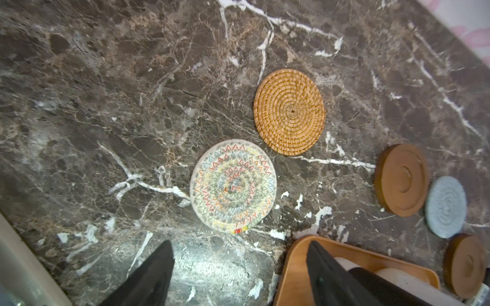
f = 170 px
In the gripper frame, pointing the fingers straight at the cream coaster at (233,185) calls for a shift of 0.7 cm left and 3.6 cm down.
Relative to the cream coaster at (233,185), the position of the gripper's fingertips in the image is lower.
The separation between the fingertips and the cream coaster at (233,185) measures 10.9 cm.
